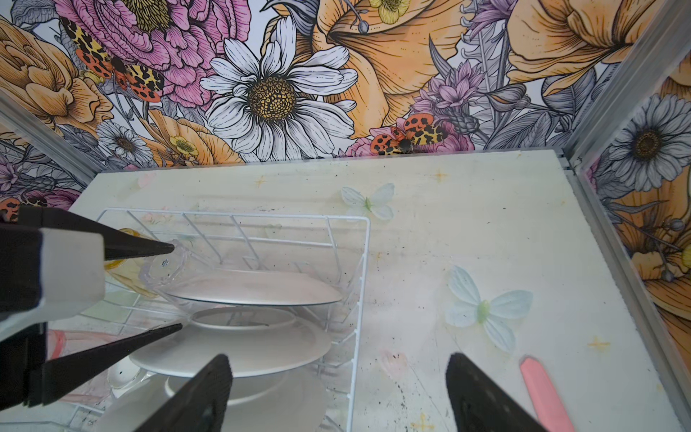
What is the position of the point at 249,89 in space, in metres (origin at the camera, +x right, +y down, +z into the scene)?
(-0.167, -0.246, 0.456)

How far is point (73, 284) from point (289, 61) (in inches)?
16.48

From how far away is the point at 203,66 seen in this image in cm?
43.1

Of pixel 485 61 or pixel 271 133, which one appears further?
pixel 271 133

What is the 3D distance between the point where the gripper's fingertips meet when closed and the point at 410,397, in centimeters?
25.5

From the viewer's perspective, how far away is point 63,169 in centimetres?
65.8

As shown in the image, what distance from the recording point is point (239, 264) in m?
0.44

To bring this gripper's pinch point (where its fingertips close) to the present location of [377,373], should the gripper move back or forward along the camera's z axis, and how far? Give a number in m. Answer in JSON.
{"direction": "forward", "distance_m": 0.214}

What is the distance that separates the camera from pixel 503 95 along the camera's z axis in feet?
1.33

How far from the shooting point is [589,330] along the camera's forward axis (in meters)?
0.29

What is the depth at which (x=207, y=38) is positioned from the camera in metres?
0.40

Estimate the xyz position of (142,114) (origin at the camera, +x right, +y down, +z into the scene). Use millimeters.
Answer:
(-435, -237, 536)

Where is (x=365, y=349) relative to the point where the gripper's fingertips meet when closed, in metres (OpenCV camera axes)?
(0.037, 0.102, 0.231)

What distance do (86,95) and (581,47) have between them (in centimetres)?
89.5

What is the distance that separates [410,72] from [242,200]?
392mm

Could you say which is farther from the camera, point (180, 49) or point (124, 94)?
point (124, 94)

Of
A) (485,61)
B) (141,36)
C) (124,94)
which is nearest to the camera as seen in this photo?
(485,61)

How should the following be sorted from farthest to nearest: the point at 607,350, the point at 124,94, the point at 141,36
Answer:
the point at 124,94
the point at 141,36
the point at 607,350

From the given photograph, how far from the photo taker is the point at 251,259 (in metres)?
0.44

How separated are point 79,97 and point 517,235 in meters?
0.89

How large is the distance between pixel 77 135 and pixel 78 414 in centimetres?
61.5

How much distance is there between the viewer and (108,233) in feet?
0.57

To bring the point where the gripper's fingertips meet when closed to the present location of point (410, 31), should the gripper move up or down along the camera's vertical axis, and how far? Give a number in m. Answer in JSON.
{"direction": "up", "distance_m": 0.319}

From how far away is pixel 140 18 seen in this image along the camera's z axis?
1.265 ft

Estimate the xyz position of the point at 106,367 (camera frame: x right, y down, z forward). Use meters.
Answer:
(-0.149, 0.083, 0.154)

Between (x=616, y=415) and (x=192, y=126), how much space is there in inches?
31.22

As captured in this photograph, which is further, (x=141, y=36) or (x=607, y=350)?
(x=141, y=36)
